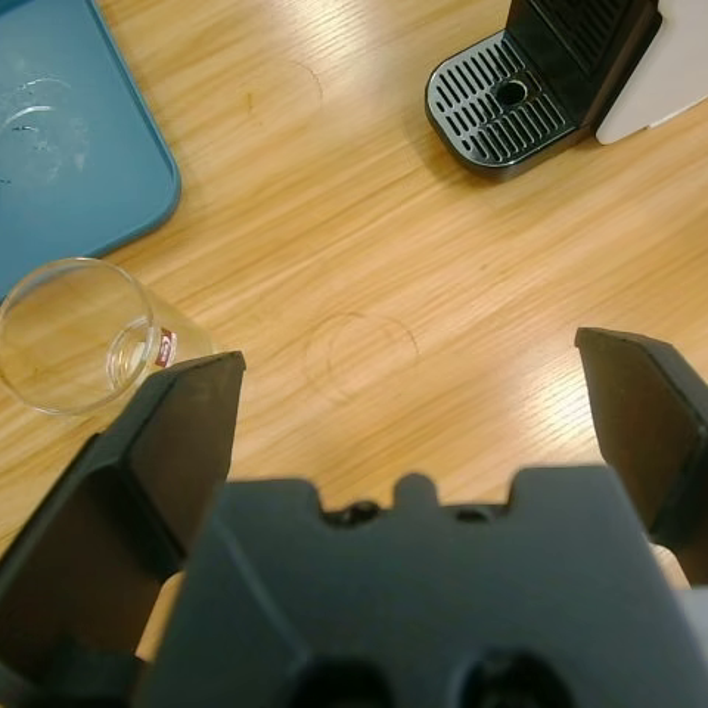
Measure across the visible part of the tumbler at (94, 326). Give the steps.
Physical span ≈ 7.9 cm
Endpoints: (0, 378), (154, 294)
Apparent span = √((154 - 0)² + (378 - 294)²) = 175 px
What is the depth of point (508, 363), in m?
0.284
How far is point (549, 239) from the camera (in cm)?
29.6
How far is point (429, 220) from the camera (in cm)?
29.6
